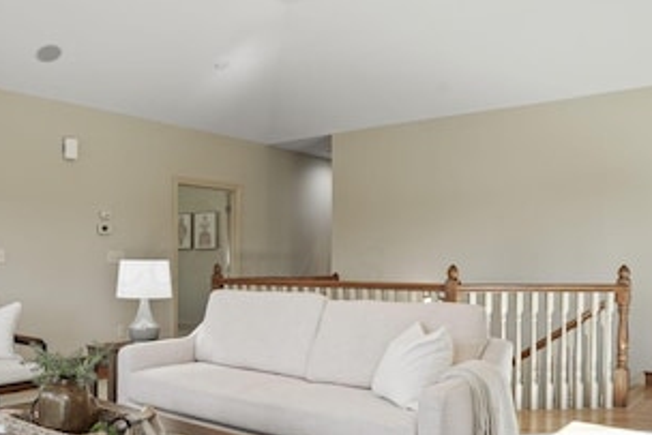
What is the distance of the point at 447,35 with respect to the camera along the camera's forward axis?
6.18 metres

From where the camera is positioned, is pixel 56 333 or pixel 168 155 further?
pixel 168 155

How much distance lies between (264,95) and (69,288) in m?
2.90

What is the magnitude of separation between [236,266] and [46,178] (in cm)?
278

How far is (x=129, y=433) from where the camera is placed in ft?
7.83

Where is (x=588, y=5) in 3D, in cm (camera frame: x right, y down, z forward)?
(194, -158, 562)

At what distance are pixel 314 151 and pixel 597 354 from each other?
4.68 m

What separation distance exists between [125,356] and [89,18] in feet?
9.28

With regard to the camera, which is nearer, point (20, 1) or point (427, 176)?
point (20, 1)

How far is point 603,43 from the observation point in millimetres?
6024

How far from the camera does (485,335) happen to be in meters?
3.57

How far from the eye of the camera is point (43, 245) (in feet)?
20.0

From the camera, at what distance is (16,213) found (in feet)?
19.3

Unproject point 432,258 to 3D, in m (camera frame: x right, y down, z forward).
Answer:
(1.09, 0.45, 7.53)

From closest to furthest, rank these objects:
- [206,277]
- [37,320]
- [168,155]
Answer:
[37,320] → [168,155] → [206,277]

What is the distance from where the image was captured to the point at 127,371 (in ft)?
13.0

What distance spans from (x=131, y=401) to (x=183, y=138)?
163 inches

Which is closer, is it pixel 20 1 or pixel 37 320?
pixel 20 1

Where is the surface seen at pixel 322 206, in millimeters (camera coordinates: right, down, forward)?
(-79, -135, 9809)

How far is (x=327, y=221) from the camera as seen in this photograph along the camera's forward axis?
9.91m

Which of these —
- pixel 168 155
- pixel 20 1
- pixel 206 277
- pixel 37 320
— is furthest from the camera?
pixel 206 277

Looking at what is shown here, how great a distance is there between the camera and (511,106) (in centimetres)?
711

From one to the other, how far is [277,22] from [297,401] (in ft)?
13.5
